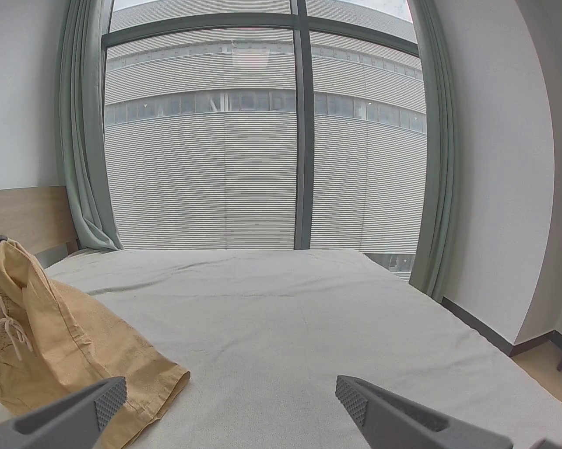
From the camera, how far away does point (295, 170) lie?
5.238 ft

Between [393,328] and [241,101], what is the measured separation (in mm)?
1527

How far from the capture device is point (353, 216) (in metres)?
1.594

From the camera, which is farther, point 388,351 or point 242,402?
point 388,351

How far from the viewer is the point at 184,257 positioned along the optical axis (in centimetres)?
119.7

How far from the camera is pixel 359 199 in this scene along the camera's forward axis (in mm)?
1587

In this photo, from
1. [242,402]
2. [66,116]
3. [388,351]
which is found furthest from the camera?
[66,116]

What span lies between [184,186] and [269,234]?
2.170ft

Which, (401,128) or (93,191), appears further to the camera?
(401,128)

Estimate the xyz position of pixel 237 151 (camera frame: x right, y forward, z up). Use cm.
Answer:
(-27.5, 148.5, 49.5)

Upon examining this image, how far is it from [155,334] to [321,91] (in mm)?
1657

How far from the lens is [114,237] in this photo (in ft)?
4.125

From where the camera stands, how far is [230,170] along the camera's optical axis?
1487 millimetres

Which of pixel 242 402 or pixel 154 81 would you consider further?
pixel 154 81

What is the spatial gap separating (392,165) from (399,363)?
1457 millimetres

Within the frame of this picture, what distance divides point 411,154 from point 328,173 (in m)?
0.689

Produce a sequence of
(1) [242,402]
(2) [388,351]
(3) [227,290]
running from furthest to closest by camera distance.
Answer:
(3) [227,290]
(2) [388,351]
(1) [242,402]

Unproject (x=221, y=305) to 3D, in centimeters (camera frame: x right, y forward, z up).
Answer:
(-18.7, 67.9, -25.9)

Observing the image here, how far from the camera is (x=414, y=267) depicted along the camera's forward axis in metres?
1.641

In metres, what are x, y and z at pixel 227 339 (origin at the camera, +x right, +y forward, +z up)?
(-0.126, 0.505, -0.285)

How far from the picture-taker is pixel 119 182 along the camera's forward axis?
1299 mm

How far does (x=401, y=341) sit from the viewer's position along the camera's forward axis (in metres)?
0.539

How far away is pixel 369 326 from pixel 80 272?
4.204 feet
